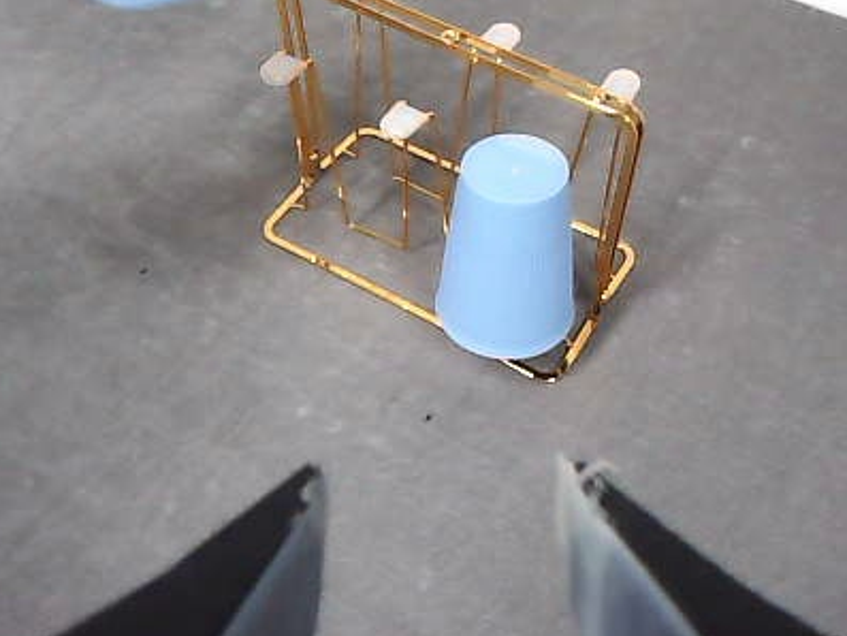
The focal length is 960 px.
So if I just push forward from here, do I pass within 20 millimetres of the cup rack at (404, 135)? nope
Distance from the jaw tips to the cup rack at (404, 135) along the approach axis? 40.9 centimetres
